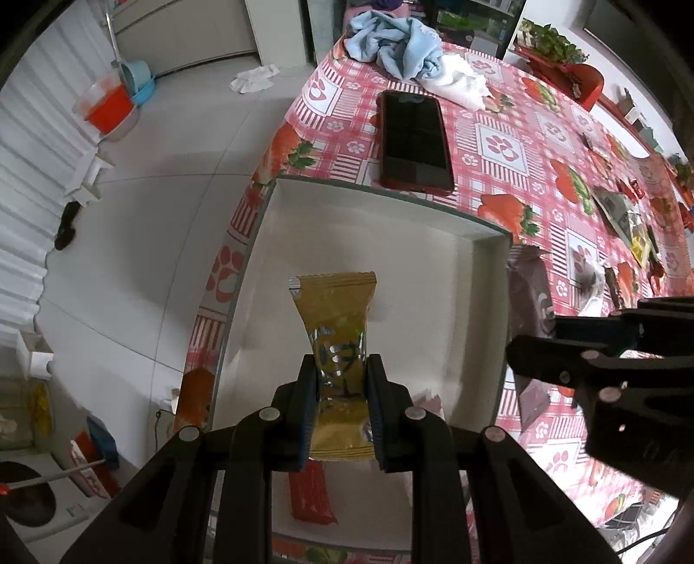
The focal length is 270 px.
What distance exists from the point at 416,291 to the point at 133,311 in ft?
3.359

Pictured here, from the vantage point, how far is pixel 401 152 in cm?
24.5

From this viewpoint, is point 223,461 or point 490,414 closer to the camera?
point 223,461

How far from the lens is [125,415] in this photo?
70.9cm

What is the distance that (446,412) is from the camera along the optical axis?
0.194 meters

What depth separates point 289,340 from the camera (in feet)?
0.681

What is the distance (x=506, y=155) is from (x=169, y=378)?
1.040m

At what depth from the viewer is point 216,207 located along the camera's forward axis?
851 mm

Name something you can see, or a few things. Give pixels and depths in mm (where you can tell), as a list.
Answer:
- orange packet (338, 365): 109 mm
- strawberry-print tablecloth (498, 143): 259 mm
- blue cloth (394, 39)
- white box (277, 242): 223 mm
- black phone (414, 139): 249 mm
- yellow packet (336, 313): 113 mm

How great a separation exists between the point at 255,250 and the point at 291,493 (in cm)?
19.7

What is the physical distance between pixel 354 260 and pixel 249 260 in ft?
0.279

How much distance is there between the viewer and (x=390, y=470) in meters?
0.067

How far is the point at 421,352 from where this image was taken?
0.206m

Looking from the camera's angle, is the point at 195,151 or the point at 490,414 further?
the point at 195,151

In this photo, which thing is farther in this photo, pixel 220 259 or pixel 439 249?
pixel 439 249

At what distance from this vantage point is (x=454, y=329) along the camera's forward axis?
0.210 metres

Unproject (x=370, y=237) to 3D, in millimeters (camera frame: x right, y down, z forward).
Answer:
(25, -49, 226)

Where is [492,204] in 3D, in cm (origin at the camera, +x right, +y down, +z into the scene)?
(16.0, -9.6, 23.9)
